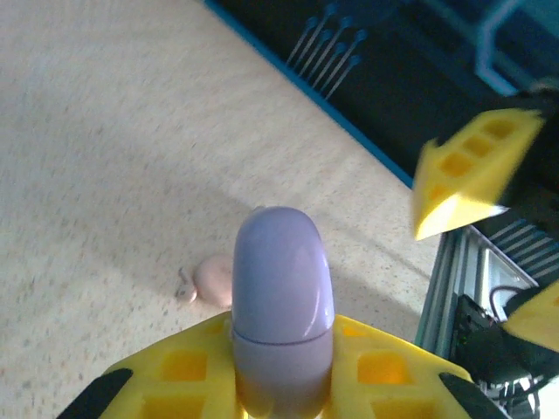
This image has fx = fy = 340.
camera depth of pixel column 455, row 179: 13.3 cm.
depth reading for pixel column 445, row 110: 59.9 cm.
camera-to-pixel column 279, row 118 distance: 55.2 cm.
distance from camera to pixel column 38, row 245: 26.3 cm.
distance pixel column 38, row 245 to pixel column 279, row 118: 38.7 cm.
